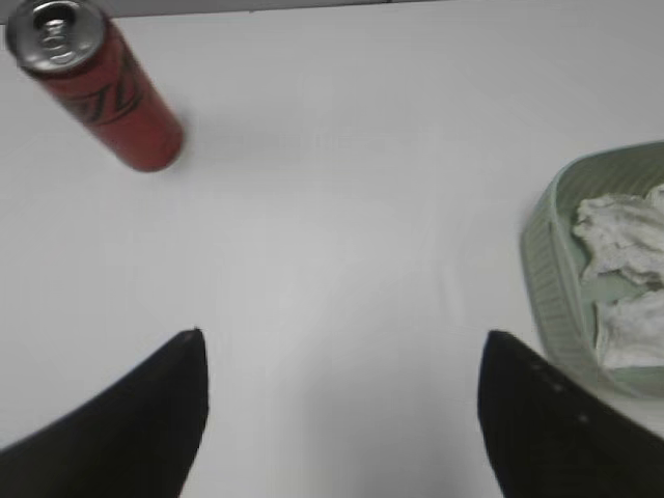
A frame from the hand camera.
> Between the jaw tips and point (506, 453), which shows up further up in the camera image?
the jaw tips
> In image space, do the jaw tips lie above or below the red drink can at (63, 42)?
below
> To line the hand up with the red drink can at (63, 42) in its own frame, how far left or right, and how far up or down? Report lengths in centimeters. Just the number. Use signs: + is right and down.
-13.8, -6.9
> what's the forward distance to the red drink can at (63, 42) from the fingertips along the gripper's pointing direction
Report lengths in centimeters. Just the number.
17.4
